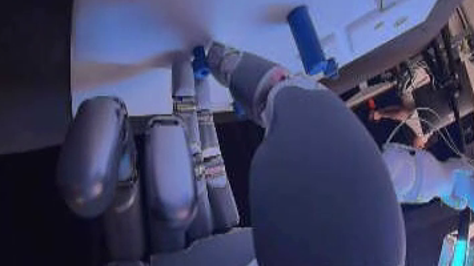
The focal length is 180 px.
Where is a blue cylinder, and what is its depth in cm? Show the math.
Position in the image: (302, 28)
Endpoints: (294, 8), (318, 71)
Span in the image = sqrt((318 - 294)^2 + (71 - 8)^2) = 67 px
Physical span ≈ 4.1 cm
Depth = focal length * physical span / span in the image = 180 * 4.1 / 67 = 11.0 cm
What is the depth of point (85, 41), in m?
0.075
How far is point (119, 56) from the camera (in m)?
0.099
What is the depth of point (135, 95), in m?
0.152
